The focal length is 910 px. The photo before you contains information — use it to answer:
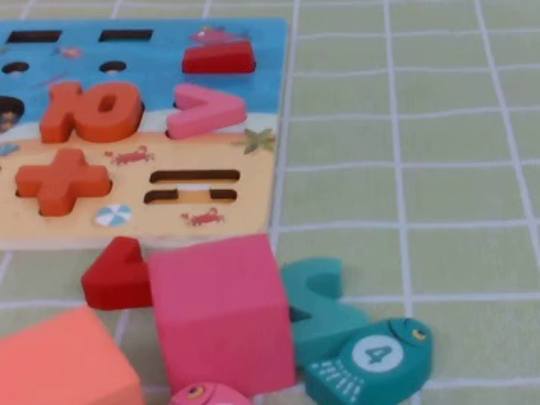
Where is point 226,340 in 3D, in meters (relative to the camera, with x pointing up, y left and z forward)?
(-0.039, 0.012, 0.256)

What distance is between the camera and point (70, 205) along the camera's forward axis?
0.344 meters

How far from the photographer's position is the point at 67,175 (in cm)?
34.9

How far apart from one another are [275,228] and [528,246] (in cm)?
9.1

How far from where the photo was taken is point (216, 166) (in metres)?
0.365

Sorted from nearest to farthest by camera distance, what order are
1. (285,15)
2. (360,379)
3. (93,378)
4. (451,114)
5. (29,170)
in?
1. (93,378)
2. (360,379)
3. (29,170)
4. (451,114)
5. (285,15)

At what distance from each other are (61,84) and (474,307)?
0.685 ft

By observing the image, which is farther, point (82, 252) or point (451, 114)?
point (451, 114)

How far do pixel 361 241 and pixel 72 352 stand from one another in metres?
0.121

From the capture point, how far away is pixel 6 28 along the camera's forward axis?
472 millimetres

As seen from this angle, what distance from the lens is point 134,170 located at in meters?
0.363

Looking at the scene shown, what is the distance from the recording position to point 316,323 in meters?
0.278

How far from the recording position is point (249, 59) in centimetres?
42.2

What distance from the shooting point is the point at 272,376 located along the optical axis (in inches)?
10.52

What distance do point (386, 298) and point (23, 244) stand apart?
131 mm

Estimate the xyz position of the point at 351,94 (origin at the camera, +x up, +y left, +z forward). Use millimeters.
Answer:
(48, -36, 410)

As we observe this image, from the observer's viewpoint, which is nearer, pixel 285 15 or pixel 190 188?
pixel 190 188

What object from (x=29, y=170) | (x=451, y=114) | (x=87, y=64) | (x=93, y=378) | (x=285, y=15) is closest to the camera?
(x=93, y=378)

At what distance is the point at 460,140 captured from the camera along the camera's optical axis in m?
0.374

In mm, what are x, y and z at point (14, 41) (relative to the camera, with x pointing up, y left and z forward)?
(76, 122, 460)

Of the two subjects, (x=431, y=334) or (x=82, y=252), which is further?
(x=82, y=252)

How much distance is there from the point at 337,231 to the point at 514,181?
2.90 inches

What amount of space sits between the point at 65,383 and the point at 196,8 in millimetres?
291
